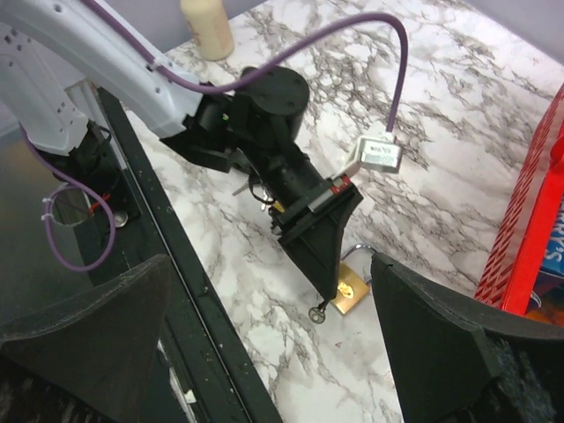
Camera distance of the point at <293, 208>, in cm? 35.6
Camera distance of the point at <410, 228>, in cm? 50.8
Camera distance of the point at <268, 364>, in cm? 45.3
